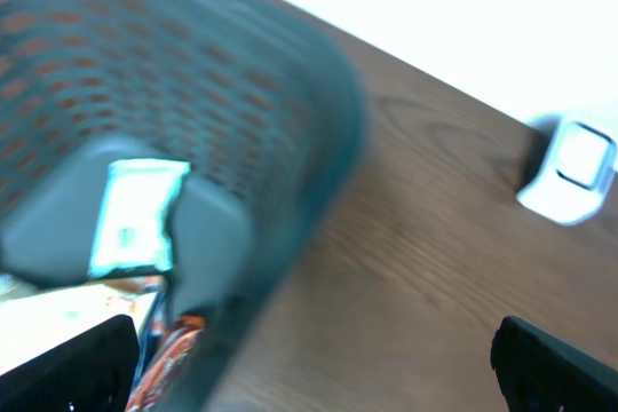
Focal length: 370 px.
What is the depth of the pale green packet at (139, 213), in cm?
39.6
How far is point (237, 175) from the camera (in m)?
0.376
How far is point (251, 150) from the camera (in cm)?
32.0
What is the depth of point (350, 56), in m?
0.578
